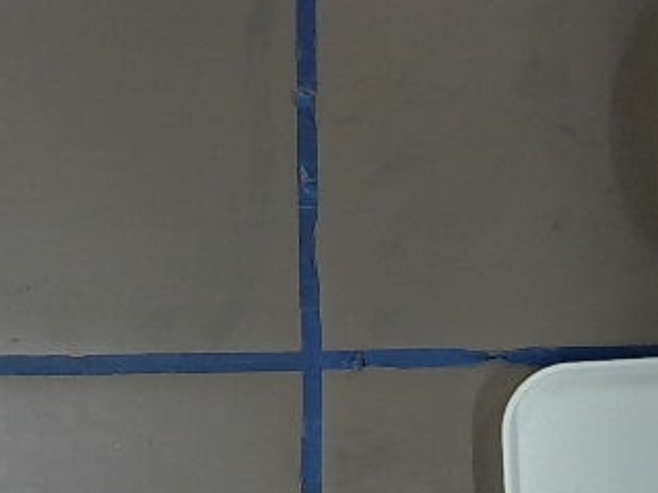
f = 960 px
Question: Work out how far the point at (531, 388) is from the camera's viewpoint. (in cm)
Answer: 46.9 cm

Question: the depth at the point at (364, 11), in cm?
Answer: 47.2 cm

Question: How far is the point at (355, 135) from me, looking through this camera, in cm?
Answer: 47.1 cm

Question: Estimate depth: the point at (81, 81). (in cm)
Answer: 46.5 cm

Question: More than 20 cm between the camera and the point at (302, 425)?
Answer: yep

